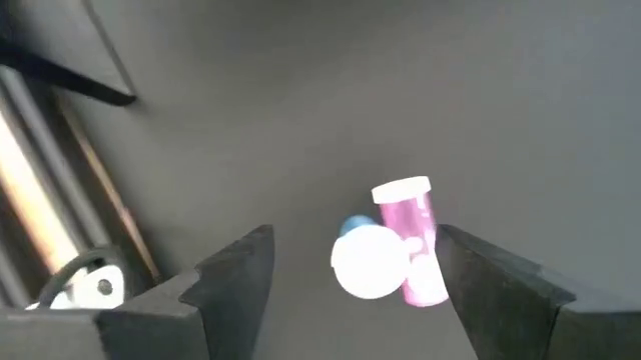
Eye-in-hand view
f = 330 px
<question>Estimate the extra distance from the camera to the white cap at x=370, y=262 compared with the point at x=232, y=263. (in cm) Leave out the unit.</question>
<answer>4.4</answer>
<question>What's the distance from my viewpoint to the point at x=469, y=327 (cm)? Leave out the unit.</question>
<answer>8.5</answer>
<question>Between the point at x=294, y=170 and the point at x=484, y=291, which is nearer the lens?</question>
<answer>point at x=484, y=291</answer>
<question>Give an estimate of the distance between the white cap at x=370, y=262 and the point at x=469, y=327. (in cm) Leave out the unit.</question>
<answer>4.1</answer>
